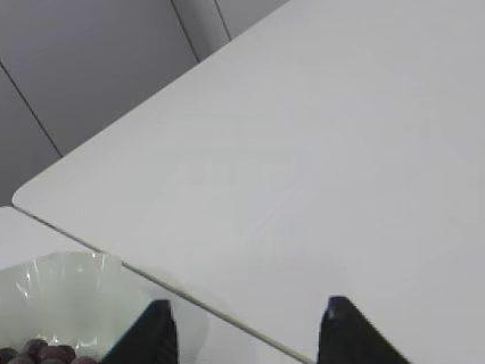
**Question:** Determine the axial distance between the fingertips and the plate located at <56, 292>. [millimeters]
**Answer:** Roughly 259 mm ahead of the tips.

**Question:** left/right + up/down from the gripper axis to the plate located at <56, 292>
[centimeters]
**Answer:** Shift 13.8 cm left and 16.8 cm down.

